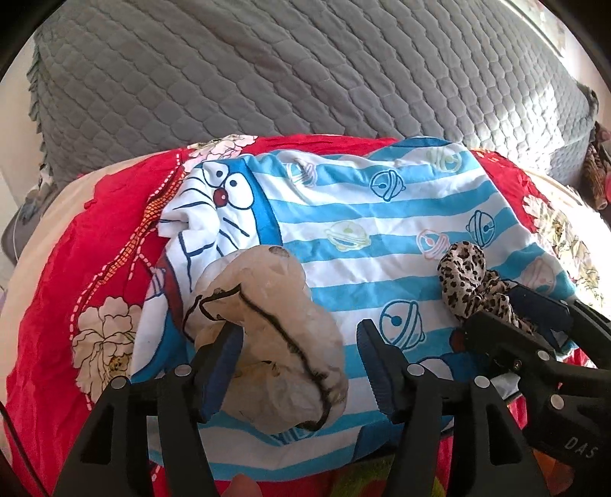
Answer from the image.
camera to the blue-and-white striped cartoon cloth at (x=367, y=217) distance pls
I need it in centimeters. Roughly 21.1 centimeters.
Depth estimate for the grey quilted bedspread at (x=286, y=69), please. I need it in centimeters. 30.4 centimeters from the camera.
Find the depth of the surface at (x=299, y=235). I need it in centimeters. Maybe 20.2 centimeters.
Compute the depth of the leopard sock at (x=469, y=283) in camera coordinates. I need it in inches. Looks like 5.4 inches.
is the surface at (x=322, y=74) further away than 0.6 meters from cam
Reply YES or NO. NO.
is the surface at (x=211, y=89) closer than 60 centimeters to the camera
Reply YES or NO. YES.
